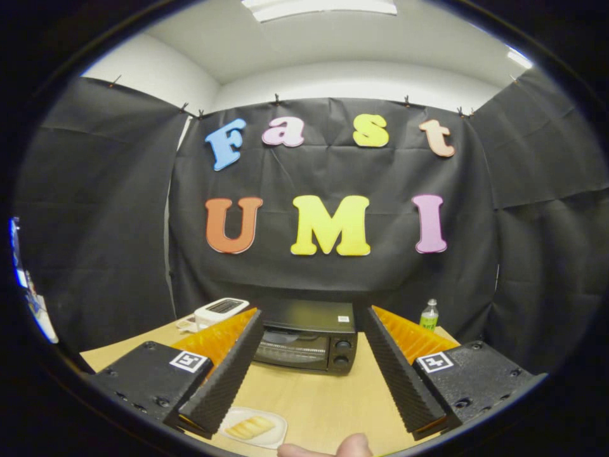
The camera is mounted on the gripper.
**Question:** Depth to the spot at 190,173, please. (Unit: millimeters) A rough figure will do. Write numbers in words.
**Answer:** one thousand forty-three millimetres

**Question:** Which is the more faraway one, the spot at 318,205 or the small green-labelled bottle at 429,315?
**Answer:** the spot at 318,205

**Question:** Estimate the true distance between the toaster oven at 307,341 and the small green-labelled bottle at 429,315. (Unit: millimeters) A rough figure will do. Write numbers in words.
**Answer:** three hundred ninety-eight millimetres

**Question:** The spot at 219,235 is how far from the spot at 190,173 (millimeters)? A rough figure will do. Write numbers in words.
**Answer:** four hundred eighty millimetres

**Question:** What is the depth value of the toaster oven at 307,341 (millimeters)? A rough figure will do. Write numbers in words.
**Answer:** four hundred forty-three millimetres

**Question:** How far off is the spot at 384,356 from whoever took this picture (millimeters)? A rough figure will do. Write numbers in words.
**Answer:** eighty-nine millimetres

**Question:** farther from camera: the spot at 201,162 than the spot at 180,334?
**Answer:** yep

